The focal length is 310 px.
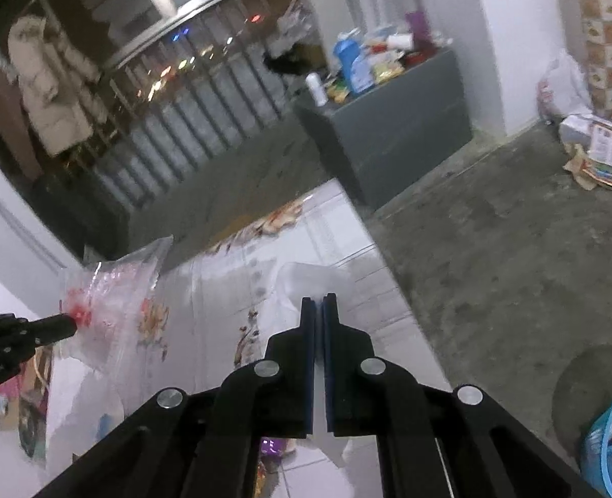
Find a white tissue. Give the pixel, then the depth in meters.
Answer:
(304,276), 0.152 meters

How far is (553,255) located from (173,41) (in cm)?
236.0

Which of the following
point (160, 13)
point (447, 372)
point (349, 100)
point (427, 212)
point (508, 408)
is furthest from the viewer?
point (160, 13)

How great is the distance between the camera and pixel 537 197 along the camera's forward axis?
787mm

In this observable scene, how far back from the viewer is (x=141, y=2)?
145.3 centimetres

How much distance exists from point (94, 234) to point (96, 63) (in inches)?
49.06

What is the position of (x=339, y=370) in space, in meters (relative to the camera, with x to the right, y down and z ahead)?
(0.009, 0.033, 0.081)

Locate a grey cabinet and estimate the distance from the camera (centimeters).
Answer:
(390,124), 91.4 centimeters

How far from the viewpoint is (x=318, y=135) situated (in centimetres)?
105.0

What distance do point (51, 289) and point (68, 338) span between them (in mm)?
1323

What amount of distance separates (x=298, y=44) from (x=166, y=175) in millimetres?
1470

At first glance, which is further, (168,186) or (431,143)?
(168,186)

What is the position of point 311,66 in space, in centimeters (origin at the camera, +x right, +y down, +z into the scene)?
(1.9, -89.9, 136.7)

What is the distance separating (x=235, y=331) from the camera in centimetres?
35.0

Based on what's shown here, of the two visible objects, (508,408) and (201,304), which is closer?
(201,304)

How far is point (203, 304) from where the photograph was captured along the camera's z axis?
400mm

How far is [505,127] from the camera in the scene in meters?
0.98

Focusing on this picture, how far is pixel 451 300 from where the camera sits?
2.458 feet

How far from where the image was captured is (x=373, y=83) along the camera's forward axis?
83.5cm
